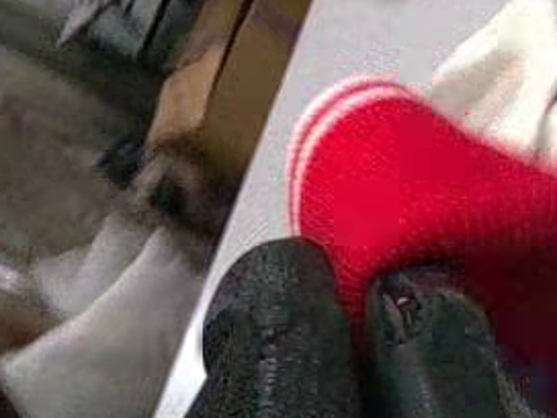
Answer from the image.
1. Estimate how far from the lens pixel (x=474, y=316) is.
2.9 inches
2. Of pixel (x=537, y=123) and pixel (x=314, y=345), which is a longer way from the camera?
pixel (x=537, y=123)
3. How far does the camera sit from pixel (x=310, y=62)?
29.2 inches
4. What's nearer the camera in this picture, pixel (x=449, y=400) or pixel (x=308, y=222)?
pixel (x=449, y=400)
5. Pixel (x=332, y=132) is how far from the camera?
4.3 inches
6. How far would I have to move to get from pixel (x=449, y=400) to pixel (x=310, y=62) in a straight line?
27.3 inches
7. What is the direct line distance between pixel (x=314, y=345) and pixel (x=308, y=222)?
1.2 inches
